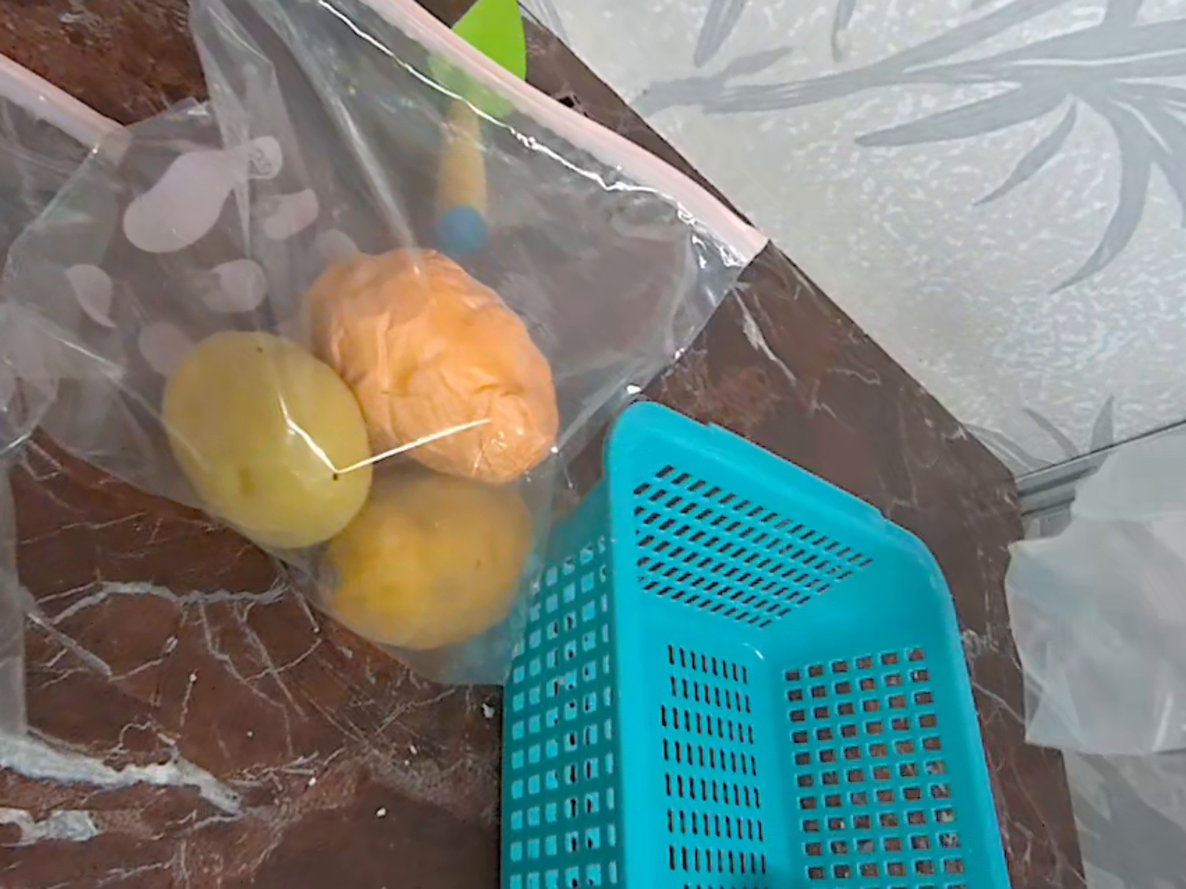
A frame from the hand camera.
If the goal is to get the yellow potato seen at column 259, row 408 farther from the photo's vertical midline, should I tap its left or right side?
right
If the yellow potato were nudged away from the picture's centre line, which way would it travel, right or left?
left
